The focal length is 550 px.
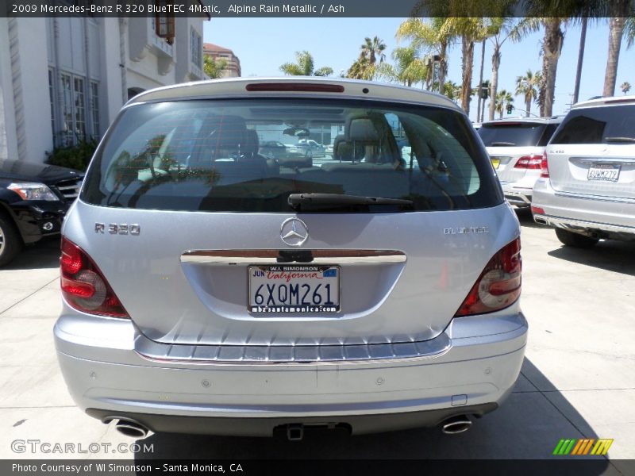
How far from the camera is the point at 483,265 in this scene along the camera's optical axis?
225 centimetres

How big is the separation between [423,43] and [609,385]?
2466 cm

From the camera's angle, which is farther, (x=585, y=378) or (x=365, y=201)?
(x=585, y=378)

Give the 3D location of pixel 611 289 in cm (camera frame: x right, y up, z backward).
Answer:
(304, -54, -573)

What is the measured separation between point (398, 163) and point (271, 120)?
0.57 metres

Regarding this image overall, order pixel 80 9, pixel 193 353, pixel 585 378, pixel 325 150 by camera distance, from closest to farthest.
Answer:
pixel 193 353
pixel 325 150
pixel 585 378
pixel 80 9

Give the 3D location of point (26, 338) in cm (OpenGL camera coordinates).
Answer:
(-224, -77, -425)

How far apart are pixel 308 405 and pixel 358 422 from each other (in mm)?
211

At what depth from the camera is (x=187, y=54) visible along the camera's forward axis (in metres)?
26.7

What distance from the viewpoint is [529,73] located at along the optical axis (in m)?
79.8

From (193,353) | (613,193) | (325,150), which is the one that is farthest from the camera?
(613,193)

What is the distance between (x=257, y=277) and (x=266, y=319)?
168mm

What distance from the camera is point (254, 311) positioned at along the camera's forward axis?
2.15m

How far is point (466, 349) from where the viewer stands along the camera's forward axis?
7.18 feet

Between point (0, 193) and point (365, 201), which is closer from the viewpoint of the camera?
point (365, 201)

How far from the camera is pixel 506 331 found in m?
2.29

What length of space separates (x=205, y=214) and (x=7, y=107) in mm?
10364

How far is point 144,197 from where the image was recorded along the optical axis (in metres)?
2.19

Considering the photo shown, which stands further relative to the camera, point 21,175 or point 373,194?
point 21,175

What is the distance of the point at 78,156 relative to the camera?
1245 cm

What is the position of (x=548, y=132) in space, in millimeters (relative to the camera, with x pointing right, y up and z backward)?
(3866, 1777, -9273)

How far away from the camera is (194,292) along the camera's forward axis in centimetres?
212

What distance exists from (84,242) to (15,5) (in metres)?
10.7
